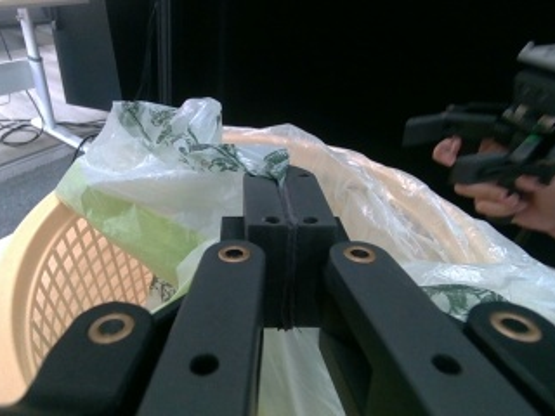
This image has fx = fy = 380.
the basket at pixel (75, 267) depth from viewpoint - 0.234 metres
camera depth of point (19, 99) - 2.278 metres
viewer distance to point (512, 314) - 0.063 metres
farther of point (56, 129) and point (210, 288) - point (56, 129)
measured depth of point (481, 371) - 0.050 metres
